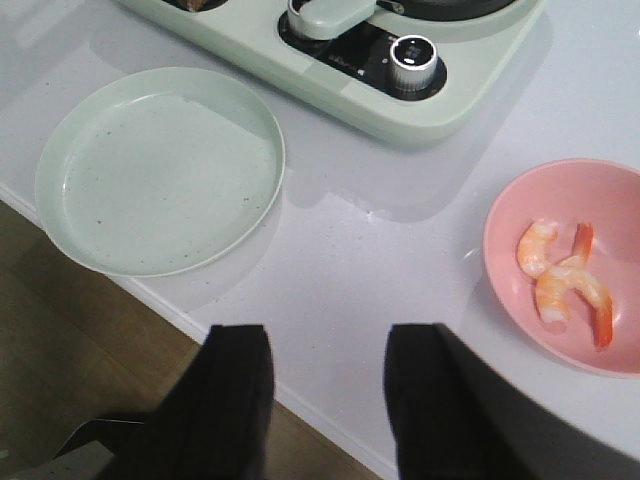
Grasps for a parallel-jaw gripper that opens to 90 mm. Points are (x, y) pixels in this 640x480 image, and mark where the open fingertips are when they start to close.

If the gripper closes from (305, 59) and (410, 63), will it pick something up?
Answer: No

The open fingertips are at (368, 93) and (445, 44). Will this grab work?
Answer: Yes

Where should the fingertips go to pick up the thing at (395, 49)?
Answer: [[372, 63], [449, 75]]

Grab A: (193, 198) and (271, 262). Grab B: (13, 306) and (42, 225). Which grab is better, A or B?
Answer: A

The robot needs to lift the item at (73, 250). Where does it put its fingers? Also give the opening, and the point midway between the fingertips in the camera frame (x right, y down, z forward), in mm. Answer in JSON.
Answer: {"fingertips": [[206, 192], [219, 293]], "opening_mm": 81, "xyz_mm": [-75, 9, 356]}

